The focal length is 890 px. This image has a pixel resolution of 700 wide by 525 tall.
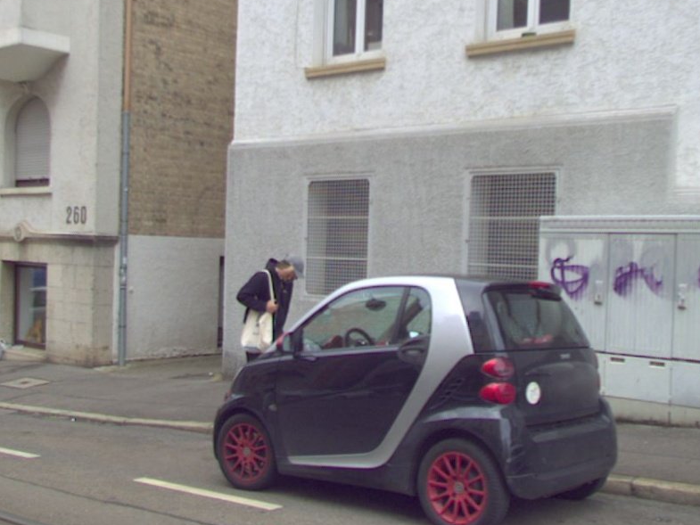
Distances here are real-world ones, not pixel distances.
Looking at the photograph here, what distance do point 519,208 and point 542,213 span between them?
10.6 inches

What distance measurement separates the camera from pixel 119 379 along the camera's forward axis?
13.5 metres

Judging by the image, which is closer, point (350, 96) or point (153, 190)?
point (350, 96)

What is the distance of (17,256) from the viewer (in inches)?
619

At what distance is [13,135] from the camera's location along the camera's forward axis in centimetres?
1625

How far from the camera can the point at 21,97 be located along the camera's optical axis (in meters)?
15.7

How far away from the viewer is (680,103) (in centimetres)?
828

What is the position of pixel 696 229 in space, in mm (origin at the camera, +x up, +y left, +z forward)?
(267, -2902, 7532)

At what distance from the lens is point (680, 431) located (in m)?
7.59

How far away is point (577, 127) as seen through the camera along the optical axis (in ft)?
29.0

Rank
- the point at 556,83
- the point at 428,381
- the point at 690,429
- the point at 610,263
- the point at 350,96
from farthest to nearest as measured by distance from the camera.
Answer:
the point at 350,96
the point at 556,83
the point at 610,263
the point at 690,429
the point at 428,381

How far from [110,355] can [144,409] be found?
4.20 meters

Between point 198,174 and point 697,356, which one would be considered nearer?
point 697,356

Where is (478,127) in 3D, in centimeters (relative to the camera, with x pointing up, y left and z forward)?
(141, -137, 958)

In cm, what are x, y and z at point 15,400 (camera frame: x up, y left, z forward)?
(-185, 462, 1216)

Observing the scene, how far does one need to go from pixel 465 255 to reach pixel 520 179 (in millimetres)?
998

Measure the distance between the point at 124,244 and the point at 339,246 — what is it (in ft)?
15.4

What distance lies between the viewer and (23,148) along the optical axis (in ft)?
52.8

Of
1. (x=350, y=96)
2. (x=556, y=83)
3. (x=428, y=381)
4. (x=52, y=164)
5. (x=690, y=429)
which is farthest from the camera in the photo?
(x=52, y=164)

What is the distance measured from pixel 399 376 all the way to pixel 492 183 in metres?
4.75

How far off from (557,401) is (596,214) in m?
3.38

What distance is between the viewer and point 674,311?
7691mm

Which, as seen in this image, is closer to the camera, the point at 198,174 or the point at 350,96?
the point at 350,96
